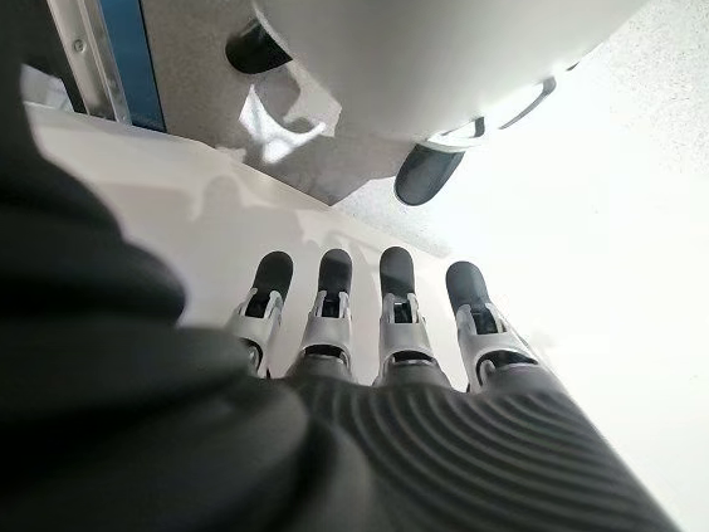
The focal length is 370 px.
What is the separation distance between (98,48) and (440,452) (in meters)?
0.407

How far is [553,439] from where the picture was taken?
0.065 metres

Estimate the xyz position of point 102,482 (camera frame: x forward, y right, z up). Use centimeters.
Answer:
(4.2, -3.0, -2.6)

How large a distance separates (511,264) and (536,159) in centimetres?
15.4

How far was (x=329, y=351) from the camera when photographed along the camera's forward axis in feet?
0.332

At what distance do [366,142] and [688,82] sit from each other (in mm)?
426

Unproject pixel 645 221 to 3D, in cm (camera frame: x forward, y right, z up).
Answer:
(54.9, 40.9, 6.2)

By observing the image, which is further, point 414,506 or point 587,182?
point 587,182

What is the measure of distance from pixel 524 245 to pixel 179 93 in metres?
0.548

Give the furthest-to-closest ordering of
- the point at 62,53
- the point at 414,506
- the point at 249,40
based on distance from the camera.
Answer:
the point at 249,40 > the point at 62,53 > the point at 414,506

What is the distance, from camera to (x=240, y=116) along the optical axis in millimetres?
525

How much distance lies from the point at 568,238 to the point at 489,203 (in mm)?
125

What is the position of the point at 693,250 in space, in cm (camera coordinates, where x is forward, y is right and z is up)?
(54.8, 47.6, 2.1)

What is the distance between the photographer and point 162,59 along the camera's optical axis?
0.522 m

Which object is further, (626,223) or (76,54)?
(626,223)

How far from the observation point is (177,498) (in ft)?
0.145

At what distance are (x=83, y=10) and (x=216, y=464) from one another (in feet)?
1.252

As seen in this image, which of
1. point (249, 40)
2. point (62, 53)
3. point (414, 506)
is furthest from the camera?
point (249, 40)

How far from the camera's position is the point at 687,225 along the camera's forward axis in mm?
543

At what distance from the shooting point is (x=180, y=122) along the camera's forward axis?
1.758 ft

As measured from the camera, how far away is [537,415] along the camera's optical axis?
0.070m

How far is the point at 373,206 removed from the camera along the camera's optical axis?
565 mm

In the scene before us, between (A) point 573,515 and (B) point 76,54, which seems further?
(B) point 76,54
